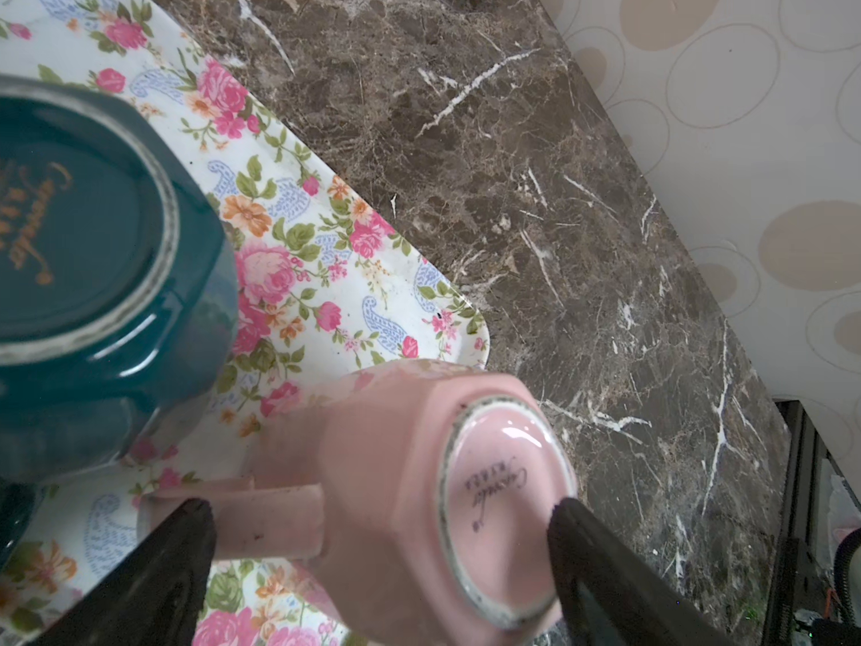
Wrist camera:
**Question:** If something were placed exactly halfway between the teal mug located at (36,272) and the pink mug located at (402,484), would it appear to the right of the teal mug located at (36,272)?
**Answer:** yes

**Question:** If this photo were turned upside down, would the pink mug located at (402,484) show up to the right or left of the teal mug located at (36,272)?
**Answer:** left

